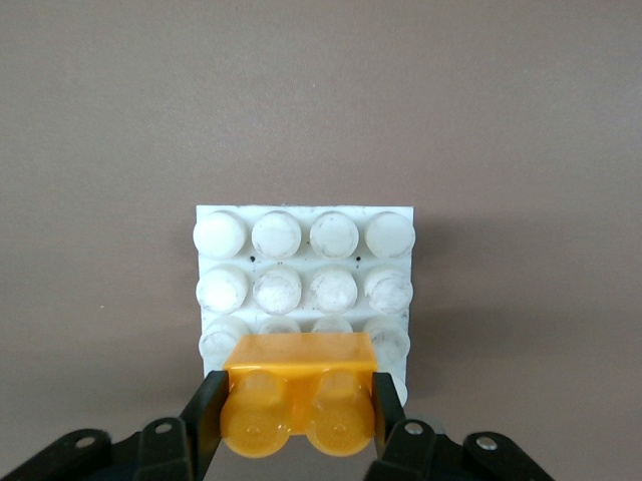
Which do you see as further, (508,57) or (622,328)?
(622,328)

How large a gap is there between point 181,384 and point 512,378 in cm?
21.4

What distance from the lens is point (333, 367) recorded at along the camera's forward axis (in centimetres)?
15.3

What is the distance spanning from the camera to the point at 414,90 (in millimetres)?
215

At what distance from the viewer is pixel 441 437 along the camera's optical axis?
117mm

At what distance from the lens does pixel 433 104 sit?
21.7cm

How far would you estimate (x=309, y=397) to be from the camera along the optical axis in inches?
5.80

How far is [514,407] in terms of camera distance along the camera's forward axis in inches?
10.17

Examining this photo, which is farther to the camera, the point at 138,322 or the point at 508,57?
the point at 138,322

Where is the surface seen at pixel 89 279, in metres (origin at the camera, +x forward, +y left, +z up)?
(0.230, 0.139, -0.020)

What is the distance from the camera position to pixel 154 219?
224 millimetres

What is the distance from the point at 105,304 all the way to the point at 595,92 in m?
0.31

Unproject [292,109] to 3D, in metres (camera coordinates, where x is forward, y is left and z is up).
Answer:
(0.215, 0.018, 0.075)

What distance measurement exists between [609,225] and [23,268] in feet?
1.15

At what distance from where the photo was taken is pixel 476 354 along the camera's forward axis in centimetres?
24.9

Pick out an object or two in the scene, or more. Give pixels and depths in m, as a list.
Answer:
- yellow block (298, 396): 0.153 m

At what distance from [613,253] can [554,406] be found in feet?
0.36

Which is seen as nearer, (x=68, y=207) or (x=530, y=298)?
(x=68, y=207)
